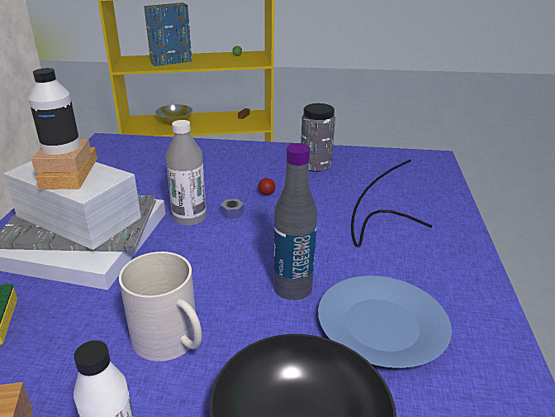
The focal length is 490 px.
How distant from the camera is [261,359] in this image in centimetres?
59.8

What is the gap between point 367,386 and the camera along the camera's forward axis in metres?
0.57

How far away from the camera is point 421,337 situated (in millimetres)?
670

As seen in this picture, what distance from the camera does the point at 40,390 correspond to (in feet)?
1.92

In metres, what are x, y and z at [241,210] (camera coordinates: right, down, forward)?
(-0.068, 0.004, 0.928)

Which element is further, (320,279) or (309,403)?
(320,279)

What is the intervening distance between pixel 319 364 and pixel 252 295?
173 mm

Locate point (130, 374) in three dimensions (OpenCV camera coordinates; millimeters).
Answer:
(-185, 208, 611)

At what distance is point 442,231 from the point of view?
0.90 m

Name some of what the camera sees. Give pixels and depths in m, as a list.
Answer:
- bottle [295,229]: 0.670 m
- jar [319,135]: 1.040 m

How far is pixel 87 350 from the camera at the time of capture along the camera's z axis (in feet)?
1.44

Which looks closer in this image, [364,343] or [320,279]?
[364,343]

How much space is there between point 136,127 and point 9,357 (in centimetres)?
166.8

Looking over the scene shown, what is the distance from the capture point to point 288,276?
714mm

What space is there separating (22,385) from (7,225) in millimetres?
368

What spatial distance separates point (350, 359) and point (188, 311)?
0.20 m

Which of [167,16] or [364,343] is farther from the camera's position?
[167,16]

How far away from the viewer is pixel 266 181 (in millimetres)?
979
